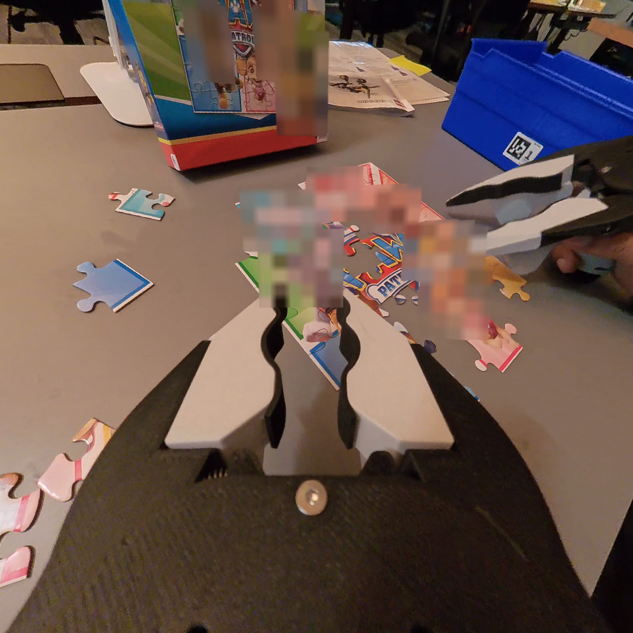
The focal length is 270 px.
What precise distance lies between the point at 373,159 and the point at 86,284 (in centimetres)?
34.0

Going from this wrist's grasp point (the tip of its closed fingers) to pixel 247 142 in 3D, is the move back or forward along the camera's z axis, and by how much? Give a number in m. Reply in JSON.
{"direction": "forward", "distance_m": 0.118}

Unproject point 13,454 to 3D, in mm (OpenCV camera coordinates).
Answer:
(-150, 69, 132)

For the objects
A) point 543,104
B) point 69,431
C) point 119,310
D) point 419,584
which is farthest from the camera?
point 543,104

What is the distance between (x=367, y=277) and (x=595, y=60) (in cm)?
192.1

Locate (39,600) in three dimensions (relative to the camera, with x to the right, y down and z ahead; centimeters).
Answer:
(-4.3, 4.4, 4.2)

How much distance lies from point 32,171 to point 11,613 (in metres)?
0.31

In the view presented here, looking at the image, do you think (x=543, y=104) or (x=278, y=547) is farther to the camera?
(x=543, y=104)

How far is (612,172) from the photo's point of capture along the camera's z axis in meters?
0.20

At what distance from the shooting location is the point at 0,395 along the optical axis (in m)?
0.14

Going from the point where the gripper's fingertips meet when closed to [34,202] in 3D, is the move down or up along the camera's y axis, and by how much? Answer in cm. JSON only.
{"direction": "up", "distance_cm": 7.8}

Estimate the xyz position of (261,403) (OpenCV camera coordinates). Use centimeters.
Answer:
(-1.5, 2.4, 7.2)

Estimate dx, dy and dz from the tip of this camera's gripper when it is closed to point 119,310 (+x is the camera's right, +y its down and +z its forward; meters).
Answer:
(-0.134, 0.010, 0.028)

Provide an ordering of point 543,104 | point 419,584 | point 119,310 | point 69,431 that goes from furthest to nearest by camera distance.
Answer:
point 543,104 > point 119,310 > point 69,431 > point 419,584

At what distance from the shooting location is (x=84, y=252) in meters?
0.20

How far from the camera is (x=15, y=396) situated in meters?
0.14

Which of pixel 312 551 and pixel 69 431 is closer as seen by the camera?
pixel 312 551

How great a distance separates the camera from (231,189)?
10.58 inches

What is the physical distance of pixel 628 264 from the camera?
22.8 centimetres

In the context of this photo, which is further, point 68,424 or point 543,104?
point 543,104

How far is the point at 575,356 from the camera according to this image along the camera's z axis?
228mm

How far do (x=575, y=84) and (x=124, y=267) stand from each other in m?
0.69

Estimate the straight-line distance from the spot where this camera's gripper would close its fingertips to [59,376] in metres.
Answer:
0.16

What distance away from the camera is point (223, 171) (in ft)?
0.92

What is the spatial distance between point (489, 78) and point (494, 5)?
2.09 m

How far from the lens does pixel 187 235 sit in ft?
0.74

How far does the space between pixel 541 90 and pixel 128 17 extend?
43.0 cm
